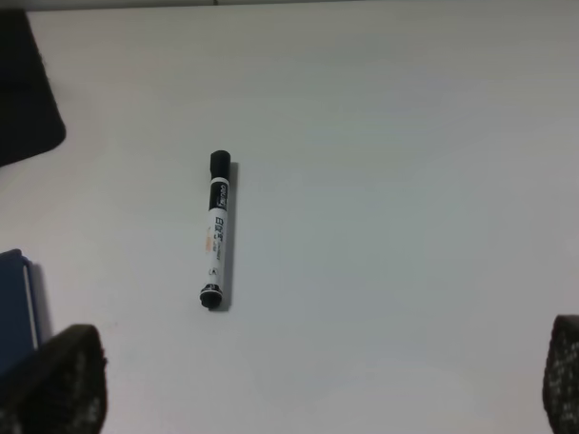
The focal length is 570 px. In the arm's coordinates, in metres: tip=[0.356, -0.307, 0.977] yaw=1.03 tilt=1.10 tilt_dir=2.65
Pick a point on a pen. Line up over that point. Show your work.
Pen: pixel (210, 295)
Spot straight below the gripper: below the image
Gap right in the image ~ -0.089 m
Gap up in the image ~ 0.162 m
Image right, in the arm's axes = (cos(yaw), sin(yaw)) = (cos(1.03), sin(1.03)) = (0.515, 0.857)
Image up, in the arm's axes = (-sin(yaw), cos(yaw)) = (-0.857, 0.515)
Move = gap right * image right + gap up * image up = -0.089 * (0.515, 0.857) + 0.162 * (-0.857, 0.515) = (-0.185, 0.007) m
New position = tip + move = (0.356, -0.307) + (-0.185, 0.007) = (0.171, -0.300) m
Length of the move = sqrt((-0.185)**2 + 0.007**2) = 0.185 m
Lined up already (within 0.02 m)? 0.185 >= 0.02, so no
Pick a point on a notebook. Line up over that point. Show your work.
Notebook: pixel (20, 337)
Spot straight below the gripper: below the image
Gap right in the image ~ -0.210 m
Gap up in the image ~ 0.133 m
Image right, in the arm's axes = (cos(yaw), sin(yaw)) = (cos(1.03), sin(1.03)) = (0.515, 0.857)
Image up, in the arm's axes = (-sin(yaw), cos(yaw)) = (-0.857, 0.515)
Move = gap right * image right + gap up * image up = -0.210 * (0.515, 0.857) + 0.133 * (-0.857, 0.515) = (-0.222, -0.111) m
New position = tip + move = (0.356, -0.307) + (-0.222, -0.111) = (0.134, -0.418) m
Length of the move = sqrt((-0.222)**2 + (-0.111)**2) = 0.248 m
Lined up already (within 0.02 m)? 0.248 >= 0.02, so no
